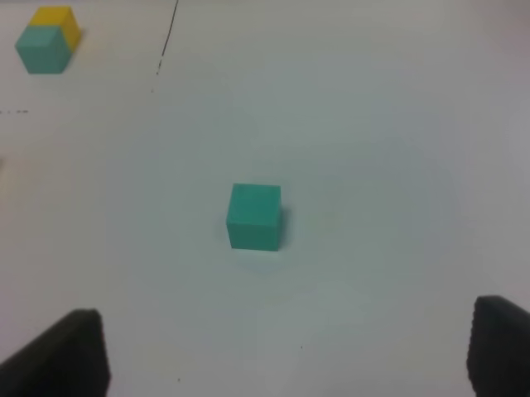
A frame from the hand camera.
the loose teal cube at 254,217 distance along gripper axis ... 0.205 meters
